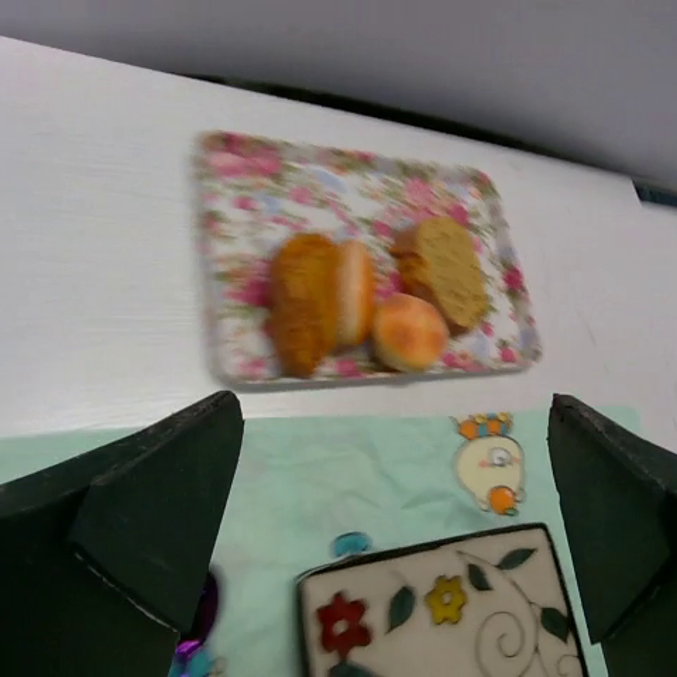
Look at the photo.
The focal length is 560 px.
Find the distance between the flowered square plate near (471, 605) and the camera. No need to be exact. about 400 millimetres
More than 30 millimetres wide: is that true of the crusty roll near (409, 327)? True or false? true
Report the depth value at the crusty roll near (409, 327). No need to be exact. about 421 millimetres
